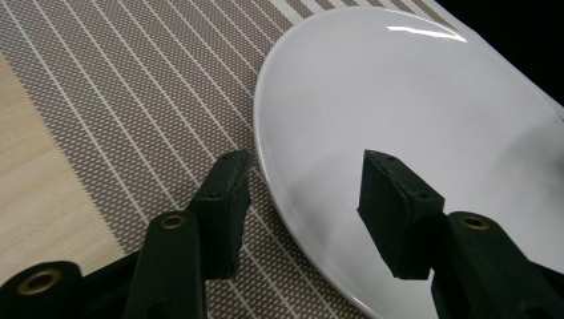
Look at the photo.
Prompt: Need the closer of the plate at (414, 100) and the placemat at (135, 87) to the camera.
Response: placemat

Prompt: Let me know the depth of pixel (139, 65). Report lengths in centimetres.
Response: 15.2

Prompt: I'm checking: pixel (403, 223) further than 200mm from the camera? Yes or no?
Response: no

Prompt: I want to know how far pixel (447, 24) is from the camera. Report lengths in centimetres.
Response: 24.4

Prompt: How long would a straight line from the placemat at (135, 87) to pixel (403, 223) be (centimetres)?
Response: 13.8

